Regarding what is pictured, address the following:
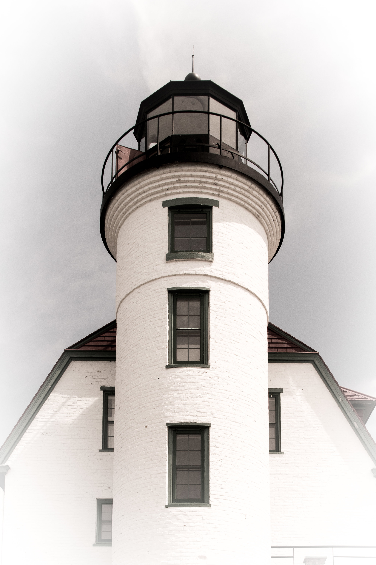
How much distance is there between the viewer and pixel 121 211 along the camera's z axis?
19.1m

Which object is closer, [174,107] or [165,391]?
[165,391]

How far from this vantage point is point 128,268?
1828 centimetres

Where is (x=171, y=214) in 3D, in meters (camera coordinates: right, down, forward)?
(-0.47, -1.88, 17.92)

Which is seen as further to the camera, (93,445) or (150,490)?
(93,445)

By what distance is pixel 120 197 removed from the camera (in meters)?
18.8

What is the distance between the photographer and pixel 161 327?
16.7 meters

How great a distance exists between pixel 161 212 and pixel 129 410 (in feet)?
17.7

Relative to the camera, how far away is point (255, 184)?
18.4m

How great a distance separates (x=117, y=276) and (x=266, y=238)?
461cm

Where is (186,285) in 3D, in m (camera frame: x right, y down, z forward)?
(-0.05, 0.09, 16.98)

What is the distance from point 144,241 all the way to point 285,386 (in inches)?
251

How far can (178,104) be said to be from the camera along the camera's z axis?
19.7 metres

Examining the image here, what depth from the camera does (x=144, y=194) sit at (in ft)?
60.0

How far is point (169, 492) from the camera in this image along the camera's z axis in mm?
15211

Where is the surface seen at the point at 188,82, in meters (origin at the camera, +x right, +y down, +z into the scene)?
(0.03, -6.01, 19.58)

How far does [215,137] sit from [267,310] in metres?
5.41

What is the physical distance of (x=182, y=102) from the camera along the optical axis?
19.7 metres

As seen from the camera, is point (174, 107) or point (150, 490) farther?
point (174, 107)

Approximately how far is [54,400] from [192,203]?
7457 mm

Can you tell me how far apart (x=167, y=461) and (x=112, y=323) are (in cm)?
679
